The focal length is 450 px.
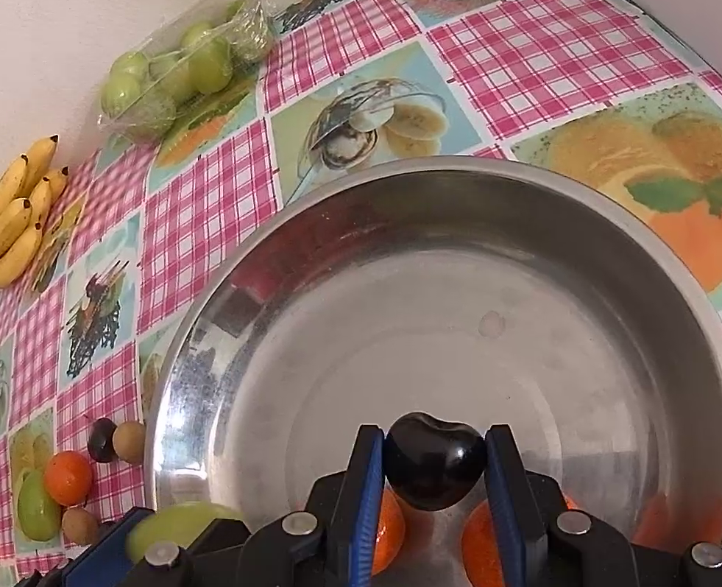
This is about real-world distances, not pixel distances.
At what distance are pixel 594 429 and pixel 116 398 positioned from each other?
27.4 centimetres

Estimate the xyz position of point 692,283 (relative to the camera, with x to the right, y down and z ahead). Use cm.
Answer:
(10.0, -0.5, 11.1)

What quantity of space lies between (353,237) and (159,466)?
0.14m

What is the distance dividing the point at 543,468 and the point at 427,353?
2.54 inches

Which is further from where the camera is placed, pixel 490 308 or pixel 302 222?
pixel 302 222

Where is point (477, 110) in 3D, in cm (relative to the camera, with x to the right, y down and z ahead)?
(5.9, -9.9, 22.3)

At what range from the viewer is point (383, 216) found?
194 millimetres

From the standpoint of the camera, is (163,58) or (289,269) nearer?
(289,269)

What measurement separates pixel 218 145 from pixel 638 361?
12.05 inches

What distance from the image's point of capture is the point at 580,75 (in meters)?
0.20

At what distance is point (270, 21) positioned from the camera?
337 mm

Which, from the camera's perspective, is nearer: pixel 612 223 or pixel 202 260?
pixel 612 223

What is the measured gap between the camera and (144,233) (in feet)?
1.05

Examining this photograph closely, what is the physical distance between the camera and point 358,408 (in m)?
0.18

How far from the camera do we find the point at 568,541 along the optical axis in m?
0.07

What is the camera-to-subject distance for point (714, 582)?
0.05 meters

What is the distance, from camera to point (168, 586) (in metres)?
0.06
